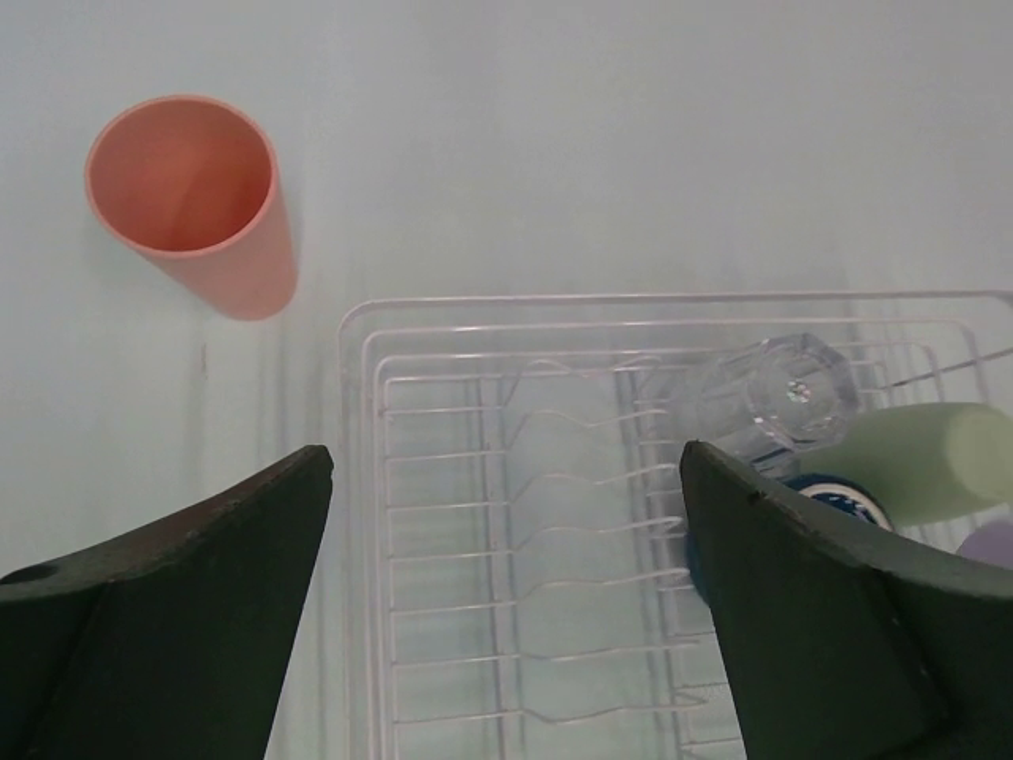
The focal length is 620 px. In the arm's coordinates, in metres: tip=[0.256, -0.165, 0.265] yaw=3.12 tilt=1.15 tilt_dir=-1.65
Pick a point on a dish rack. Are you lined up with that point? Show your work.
Dish rack: at (529, 621)
Spot straight below the gripper: (457, 517)
Error right in the picture: about 0.046 m
Error up in the picture: about -0.063 m
Picture right, in the arm's axes = (cos(yaw), sin(yaw)) = (cos(3.12), sin(3.12)) = (-1.000, 0.022)
Picture up, in the arm's axes = (-sin(yaw), cos(yaw)) = (-0.022, -1.000)
Move = error right * picture right + error up * picture up = 0.046 * (-1.000, 0.022) + (-0.063) * (-0.022, -1.000) = (-0.045, 0.064) m
Goal = tip + move = (0.256, -0.165) + (-0.045, 0.064) = (0.211, -0.101) m
Distance to move = sqrt((-0.045)^2 + 0.064^2) = 0.078 m
Lined up (within 0.02 m)? 0.078 >= 0.02, so no
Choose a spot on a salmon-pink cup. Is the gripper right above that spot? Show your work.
Salmon-pink cup: at (181, 170)
Spot straight below the gripper: (457, 517)
Error right in the picture: about -0.160 m
Error up in the picture: about 0.182 m
Picture right, in the arm's axes = (cos(yaw), sin(yaw)) = (cos(3.12), sin(3.12)) = (-1.000, 0.022)
Picture up, in the arm's axes = (-sin(yaw), cos(yaw)) = (-0.022, -1.000)
Move = error right * picture right + error up * picture up = -0.160 * (-1.000, 0.022) + 0.182 * (-0.022, -1.000) = (0.156, -0.186) m
Goal = tip + move = (0.256, -0.165) + (0.156, -0.186) = (0.412, -0.351) m
Distance to move = sqrt(0.156^2 + (-0.186)^2) = 0.243 m
Lined up (within 0.02 m)? 0.243 >= 0.02, so no
